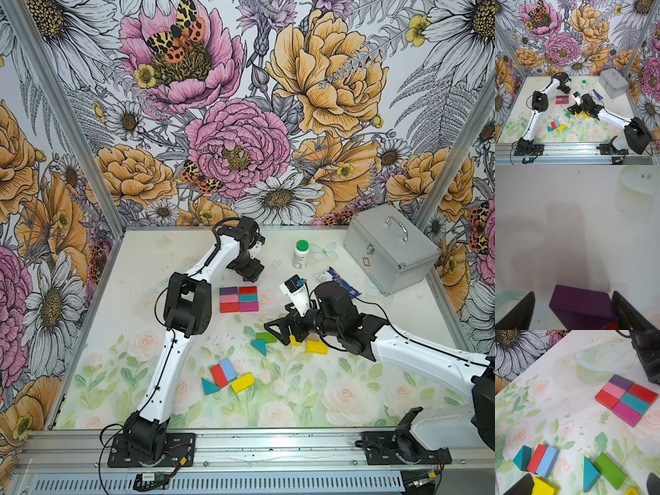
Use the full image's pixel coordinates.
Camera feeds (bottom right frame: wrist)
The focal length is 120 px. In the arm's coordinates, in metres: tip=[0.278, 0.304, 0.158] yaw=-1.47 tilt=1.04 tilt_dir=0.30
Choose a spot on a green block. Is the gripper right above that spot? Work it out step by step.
Green block: at (609, 471)
Where the gripper would land: (614, 483)
Gap right in the picture ~ -0.008 m
Gap up in the picture ~ 0.019 m
Picture right, in the arm's axes = (cos(yaw), sin(yaw)) = (cos(-1.47), sin(-1.47)) = (0.101, -0.995)
Picture up, in the arm's axes = (-sin(yaw), cos(yaw)) = (0.995, 0.101)
Move = gap right * picture right + gap up * picture up = -0.008 * (0.101, -0.995) + 0.019 * (0.995, 0.101) = (0.018, 0.010) m
Target = tip + move = (0.278, 0.304) + (0.018, 0.010) = (0.296, 0.314) m
Length of the move = sqrt(0.018**2 + 0.010**2) = 0.021 m
Lined up (within 0.02 m)? 0.021 >= 0.02, so no
